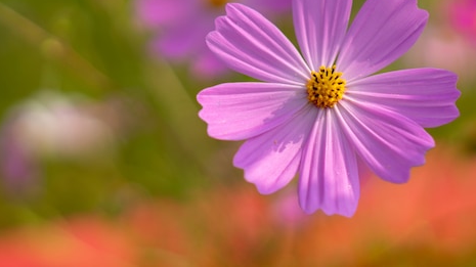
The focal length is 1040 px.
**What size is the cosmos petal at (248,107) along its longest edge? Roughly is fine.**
3cm

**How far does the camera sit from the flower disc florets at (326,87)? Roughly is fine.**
29cm

